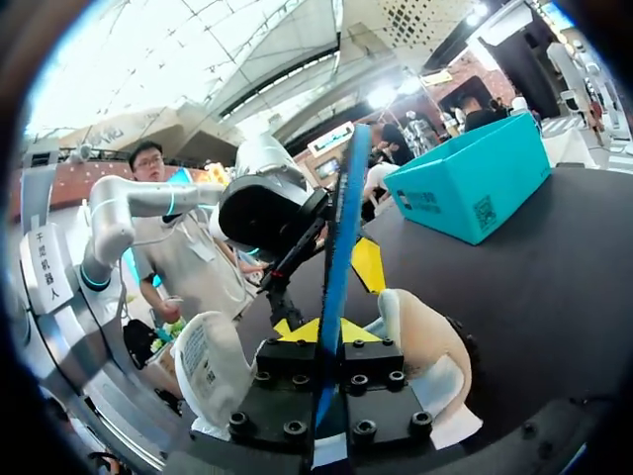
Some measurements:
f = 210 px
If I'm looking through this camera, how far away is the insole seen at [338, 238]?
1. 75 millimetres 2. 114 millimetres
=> 1
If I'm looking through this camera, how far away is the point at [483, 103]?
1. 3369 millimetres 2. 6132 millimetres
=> 1
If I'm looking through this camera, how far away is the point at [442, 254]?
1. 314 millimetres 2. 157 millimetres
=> 1
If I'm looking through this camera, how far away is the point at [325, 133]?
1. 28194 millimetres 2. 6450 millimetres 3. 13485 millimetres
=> 2
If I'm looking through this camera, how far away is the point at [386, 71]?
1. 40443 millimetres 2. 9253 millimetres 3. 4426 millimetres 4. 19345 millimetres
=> 3
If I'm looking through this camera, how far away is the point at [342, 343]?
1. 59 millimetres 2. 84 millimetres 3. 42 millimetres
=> 2
